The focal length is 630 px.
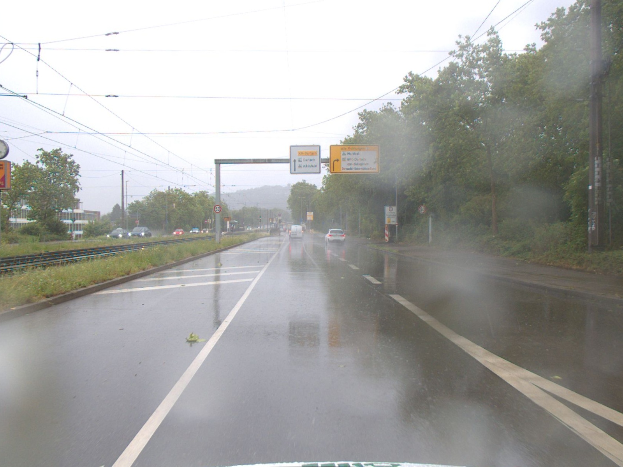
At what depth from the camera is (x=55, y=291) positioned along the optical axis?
12426 mm

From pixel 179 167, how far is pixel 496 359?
4021 centimetres

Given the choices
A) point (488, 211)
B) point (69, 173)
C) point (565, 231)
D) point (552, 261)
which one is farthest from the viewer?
point (69, 173)

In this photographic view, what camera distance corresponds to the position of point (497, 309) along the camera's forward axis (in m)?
12.2

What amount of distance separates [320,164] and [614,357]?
38686 millimetres

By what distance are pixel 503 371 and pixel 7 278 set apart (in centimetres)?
938

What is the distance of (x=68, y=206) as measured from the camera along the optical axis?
79742 mm

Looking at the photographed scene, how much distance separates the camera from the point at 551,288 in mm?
16203

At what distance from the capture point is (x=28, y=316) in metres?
10.6

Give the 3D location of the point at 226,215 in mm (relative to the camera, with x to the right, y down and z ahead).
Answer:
(-6200, -1298, 46080)

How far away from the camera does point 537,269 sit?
2152 centimetres

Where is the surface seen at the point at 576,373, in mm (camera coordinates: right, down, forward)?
(2919, 1467, 6896)

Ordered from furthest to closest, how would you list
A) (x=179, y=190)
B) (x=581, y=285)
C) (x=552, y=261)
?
(x=179, y=190), (x=552, y=261), (x=581, y=285)

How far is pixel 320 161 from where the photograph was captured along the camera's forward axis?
150 ft

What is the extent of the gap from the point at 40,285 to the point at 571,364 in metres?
9.12

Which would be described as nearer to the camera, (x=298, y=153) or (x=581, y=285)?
(x=581, y=285)

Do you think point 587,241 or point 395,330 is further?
point 395,330

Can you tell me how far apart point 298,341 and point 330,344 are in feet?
7.72

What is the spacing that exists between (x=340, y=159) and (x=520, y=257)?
2040 centimetres

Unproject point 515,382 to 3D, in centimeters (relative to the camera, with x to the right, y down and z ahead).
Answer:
(211, 146, 647)

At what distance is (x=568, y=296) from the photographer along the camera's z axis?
15509mm

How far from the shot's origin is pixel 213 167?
45501mm
